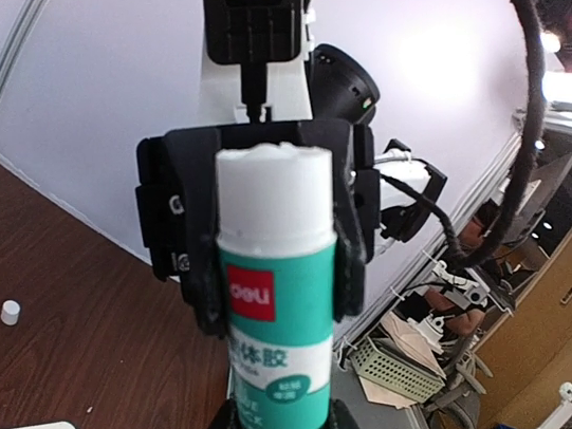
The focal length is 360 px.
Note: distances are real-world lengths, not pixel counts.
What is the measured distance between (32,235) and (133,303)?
0.218m

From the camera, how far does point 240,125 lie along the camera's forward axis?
0.125 m

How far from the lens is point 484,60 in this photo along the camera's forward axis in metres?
0.633

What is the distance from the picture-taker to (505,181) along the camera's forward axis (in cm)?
69.9

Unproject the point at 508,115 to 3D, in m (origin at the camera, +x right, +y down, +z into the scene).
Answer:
(0.496, -0.226, 0.673)

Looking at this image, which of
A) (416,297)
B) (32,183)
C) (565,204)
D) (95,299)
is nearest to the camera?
(95,299)

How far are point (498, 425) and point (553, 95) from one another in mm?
2419

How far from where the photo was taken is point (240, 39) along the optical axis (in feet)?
0.384

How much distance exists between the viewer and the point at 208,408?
455mm

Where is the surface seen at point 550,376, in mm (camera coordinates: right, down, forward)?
(1869, 1109, 1846)

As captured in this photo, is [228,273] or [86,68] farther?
[86,68]

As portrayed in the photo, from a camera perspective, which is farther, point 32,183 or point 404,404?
point 404,404

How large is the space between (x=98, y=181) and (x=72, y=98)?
0.597 feet

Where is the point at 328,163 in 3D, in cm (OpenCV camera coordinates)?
(0.8, -0.9, 6.4)

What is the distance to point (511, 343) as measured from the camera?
222.3 centimetres

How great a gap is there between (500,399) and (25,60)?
10.065ft

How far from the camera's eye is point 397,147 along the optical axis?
1.694 feet

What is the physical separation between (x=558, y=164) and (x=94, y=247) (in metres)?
0.915

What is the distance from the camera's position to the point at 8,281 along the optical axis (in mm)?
394

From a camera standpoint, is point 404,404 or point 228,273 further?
point 404,404

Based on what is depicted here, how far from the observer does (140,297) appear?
572mm

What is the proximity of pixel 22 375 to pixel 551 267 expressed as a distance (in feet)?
10.134

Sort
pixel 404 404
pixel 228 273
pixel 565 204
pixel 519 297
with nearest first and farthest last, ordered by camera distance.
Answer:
pixel 228 273, pixel 404 404, pixel 519 297, pixel 565 204
